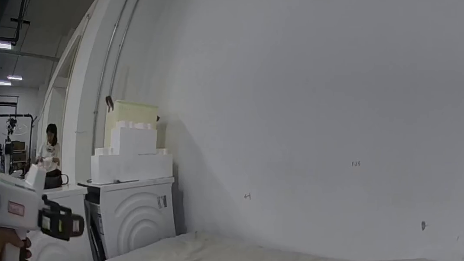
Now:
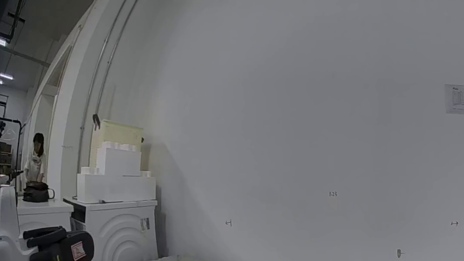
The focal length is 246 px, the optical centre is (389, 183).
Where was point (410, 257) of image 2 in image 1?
[435, 229]
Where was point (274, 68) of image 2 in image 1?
[292, 38]
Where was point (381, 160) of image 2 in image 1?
[405, 129]
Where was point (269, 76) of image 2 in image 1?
[287, 46]
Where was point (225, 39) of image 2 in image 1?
[240, 12]
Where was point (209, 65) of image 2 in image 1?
[224, 39]
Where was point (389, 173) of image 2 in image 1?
[414, 142]
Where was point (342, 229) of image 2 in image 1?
[364, 200]
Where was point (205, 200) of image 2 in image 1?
[223, 174]
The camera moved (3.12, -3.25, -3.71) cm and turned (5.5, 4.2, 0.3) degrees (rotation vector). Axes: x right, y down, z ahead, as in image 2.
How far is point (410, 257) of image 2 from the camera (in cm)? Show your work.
Match in image 1: (435, 229)
Lens distortion: small
Without the rotation = (435, 229) rotated by (-5.5, -4.2, -0.3) degrees = (418, 253)
Parallax in x = 418 − 410 = 8 px, too small to triangulate
Estimated depth ≈ 117.6 cm
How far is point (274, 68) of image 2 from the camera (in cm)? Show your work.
Match in image 1: (292, 38)
Lens distortion: too large to triangulate
Estimated depth ≈ 121.5 cm
